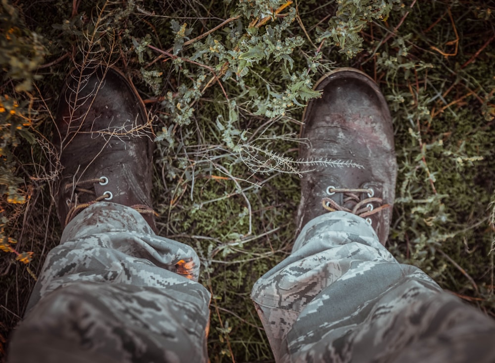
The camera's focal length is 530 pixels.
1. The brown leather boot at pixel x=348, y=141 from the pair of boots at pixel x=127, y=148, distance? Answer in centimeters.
~24.8 cm.
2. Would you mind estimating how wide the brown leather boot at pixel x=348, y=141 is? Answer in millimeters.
~106 mm.
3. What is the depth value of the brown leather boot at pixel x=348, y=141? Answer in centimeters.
~60.2 cm.
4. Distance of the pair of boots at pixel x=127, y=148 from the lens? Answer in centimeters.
~57.4 cm.
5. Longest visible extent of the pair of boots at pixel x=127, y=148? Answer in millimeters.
~375 mm.
